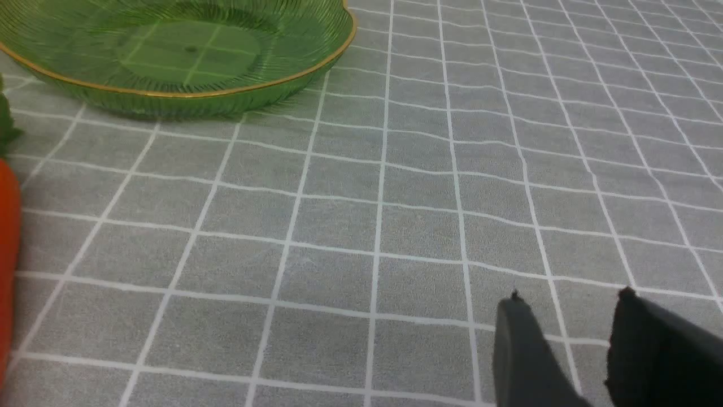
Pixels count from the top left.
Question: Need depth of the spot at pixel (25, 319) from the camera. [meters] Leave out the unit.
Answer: 0.221

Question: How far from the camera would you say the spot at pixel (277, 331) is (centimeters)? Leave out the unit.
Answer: 23.3

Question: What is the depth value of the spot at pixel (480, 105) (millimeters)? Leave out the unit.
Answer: 398

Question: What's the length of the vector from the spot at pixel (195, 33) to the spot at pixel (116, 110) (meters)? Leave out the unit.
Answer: 0.118

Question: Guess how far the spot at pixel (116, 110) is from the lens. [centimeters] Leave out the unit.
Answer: 33.4

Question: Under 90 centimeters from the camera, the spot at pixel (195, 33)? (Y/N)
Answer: Y

